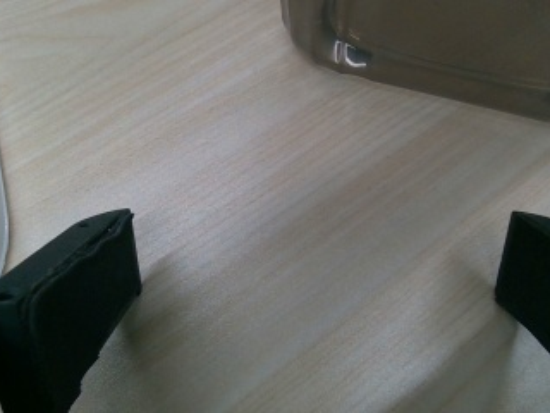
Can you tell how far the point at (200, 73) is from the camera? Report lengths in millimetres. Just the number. 131
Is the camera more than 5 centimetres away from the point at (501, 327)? yep
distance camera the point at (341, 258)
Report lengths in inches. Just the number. 3.9
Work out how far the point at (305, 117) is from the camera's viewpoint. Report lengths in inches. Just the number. 4.8
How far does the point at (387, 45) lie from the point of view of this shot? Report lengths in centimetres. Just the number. 13.5
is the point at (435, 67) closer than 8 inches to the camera yep
